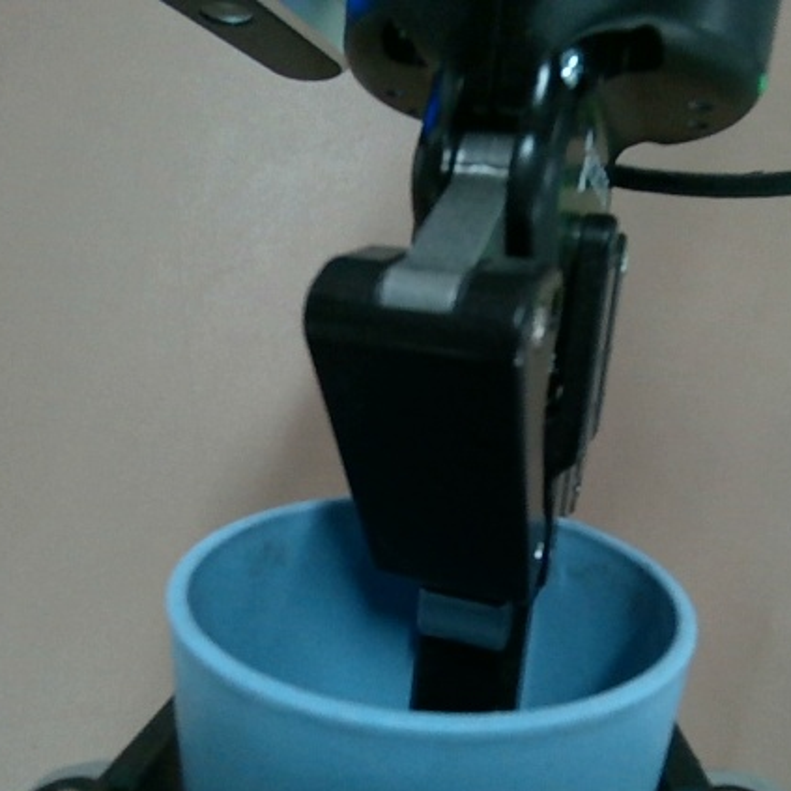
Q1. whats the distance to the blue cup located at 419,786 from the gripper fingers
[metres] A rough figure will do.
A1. about 0.08 metres

